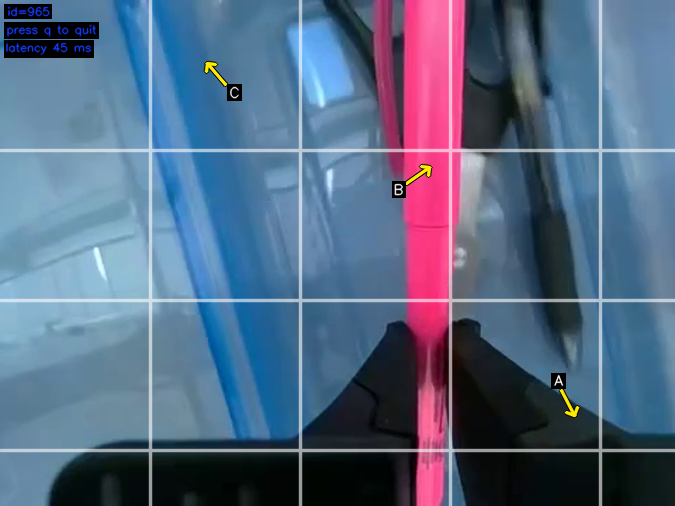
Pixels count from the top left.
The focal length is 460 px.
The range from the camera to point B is 9.1 centimeters.
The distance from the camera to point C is 15.7 centimeters.
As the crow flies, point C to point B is 10.1 centimeters.
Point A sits 6.0 centimeters from the camera.
